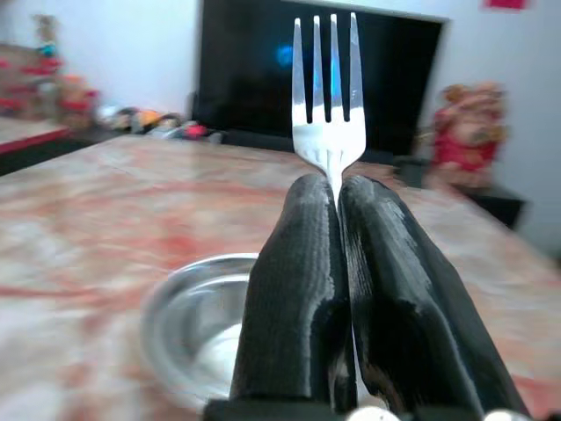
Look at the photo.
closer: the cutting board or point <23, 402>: not found
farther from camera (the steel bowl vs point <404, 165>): point <404, 165>
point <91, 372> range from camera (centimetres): 24.0
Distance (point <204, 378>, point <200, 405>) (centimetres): 4.4
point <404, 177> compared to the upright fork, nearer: upright fork
